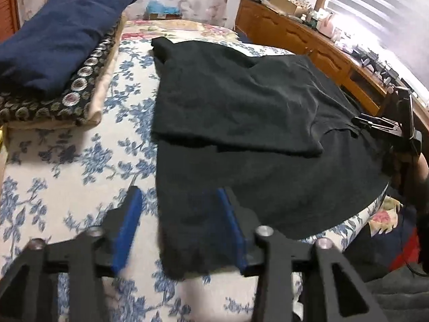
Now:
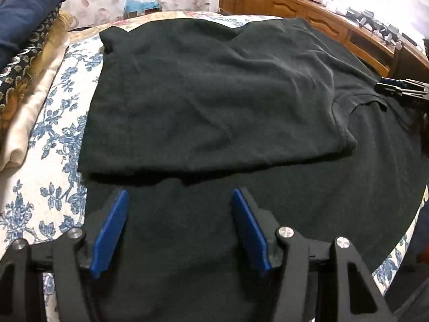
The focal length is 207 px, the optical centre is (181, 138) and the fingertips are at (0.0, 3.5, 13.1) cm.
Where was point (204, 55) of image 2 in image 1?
[231, 76]
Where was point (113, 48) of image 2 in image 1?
[168, 57]
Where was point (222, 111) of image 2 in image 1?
[240, 114]
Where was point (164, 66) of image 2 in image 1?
[205, 78]
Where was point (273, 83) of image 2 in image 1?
[274, 103]
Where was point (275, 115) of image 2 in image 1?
[272, 122]
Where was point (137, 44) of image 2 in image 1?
[187, 58]
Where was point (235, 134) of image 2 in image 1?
[247, 128]
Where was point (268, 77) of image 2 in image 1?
[272, 99]
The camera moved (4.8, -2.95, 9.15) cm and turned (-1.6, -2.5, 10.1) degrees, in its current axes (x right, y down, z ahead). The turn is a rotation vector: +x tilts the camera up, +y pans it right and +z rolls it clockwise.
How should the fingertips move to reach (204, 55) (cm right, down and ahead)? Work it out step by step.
In image 1: (231, 76)
Lens distortion: small
With the camera's turn undone = (231, 76) rotated by (1.6, 2.5, -10.1) degrees = (229, 60)
Shift in x = 229 - 204 = 25 px
Pixels from centre = 229 - 181 = 48 px
Depth = (focal length · move right - pixels from centre · move ahead) / shift = (207 · 4.8 - 48 · 9.15) / 25 = (993.6 - 439.2) / 25 = 554.4 / 25 = 22.2 cm
Right of the camera ≈ 2.7 cm
Down from the camera ≈ -9.4 cm
Offset = (right, down, depth) - fingertips = (2.7, -9.4, 22.2) - (0.0, 3.5, 13.1) = (2.7, -12.9, 9.1) cm
Between the fingers? no
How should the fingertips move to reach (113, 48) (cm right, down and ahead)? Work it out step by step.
In image 1: (168, 57)
Lens distortion: too large to triangulate
Depth ≈ 21.9 cm
Right of the camera ≈ -8.0 cm
Down from the camera ≈ -10.5 cm
Offset = (right, down, depth) - fingertips = (-8.0, -10.5, 21.9) - (0.0, 3.5, 13.1) = (-8.0, -14.0, 8.8) cm
Between the fingers? no
